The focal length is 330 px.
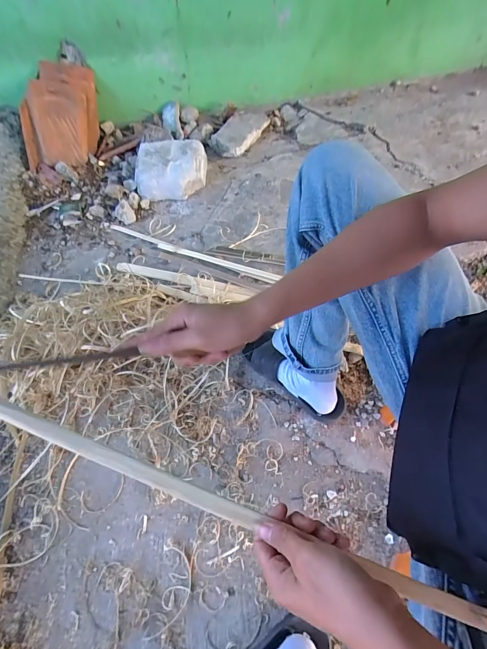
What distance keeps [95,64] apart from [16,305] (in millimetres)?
987

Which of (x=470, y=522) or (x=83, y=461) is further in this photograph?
(x=83, y=461)

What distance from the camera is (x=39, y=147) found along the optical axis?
124.6 cm

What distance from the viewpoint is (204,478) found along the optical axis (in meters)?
0.721

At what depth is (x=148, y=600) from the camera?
627 mm

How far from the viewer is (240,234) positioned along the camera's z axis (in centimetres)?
106.1

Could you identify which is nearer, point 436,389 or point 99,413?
point 436,389

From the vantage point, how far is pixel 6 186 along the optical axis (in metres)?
1.203

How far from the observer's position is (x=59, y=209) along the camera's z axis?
1.202 m

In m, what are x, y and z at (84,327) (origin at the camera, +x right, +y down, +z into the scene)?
(-0.382, 0.006, 0.805)

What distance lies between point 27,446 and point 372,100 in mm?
1597

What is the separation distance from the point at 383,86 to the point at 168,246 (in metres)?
1.076

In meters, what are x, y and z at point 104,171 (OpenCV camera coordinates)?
(-0.526, -0.582, 1.271)

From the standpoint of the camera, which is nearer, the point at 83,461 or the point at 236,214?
the point at 83,461

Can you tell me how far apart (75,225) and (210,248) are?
19.99 inches

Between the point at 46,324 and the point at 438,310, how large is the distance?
85.8 centimetres

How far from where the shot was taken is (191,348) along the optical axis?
1.147 ft

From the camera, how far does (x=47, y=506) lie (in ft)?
2.318

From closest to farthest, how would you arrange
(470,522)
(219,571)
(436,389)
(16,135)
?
(470,522) → (436,389) → (219,571) → (16,135)

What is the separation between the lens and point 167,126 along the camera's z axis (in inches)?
53.19

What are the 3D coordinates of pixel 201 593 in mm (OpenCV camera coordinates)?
(-78, 500, 622)

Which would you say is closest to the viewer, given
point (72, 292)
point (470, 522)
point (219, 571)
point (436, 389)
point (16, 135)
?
point (470, 522)

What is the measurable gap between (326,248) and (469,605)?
35.1 centimetres
